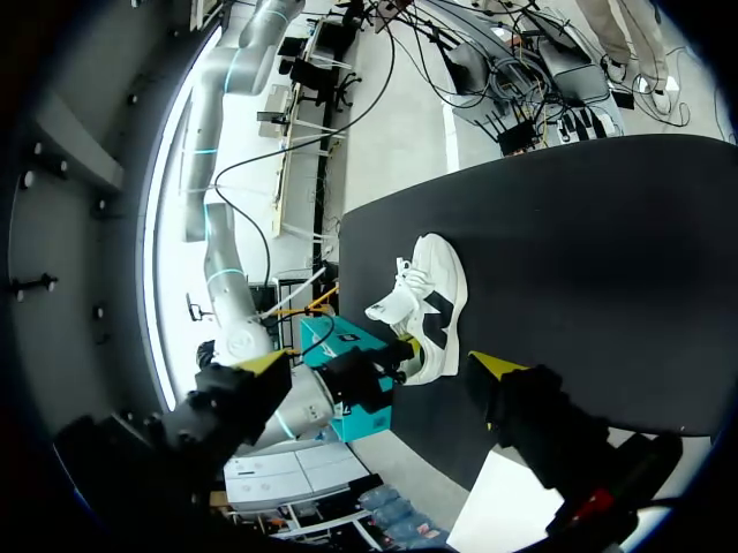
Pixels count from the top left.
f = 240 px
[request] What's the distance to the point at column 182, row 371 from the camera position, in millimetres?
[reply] 2515 mm
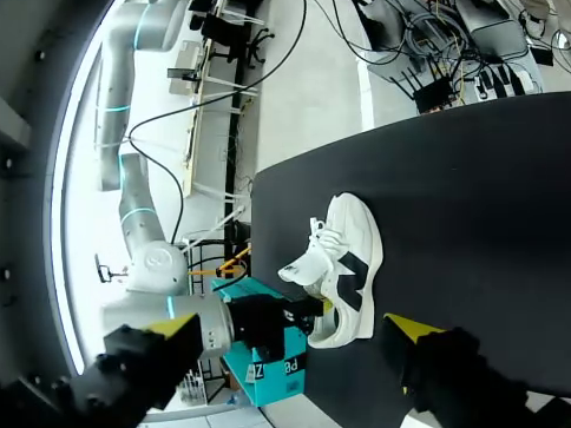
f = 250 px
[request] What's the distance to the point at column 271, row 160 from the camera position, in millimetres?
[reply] 2537 mm
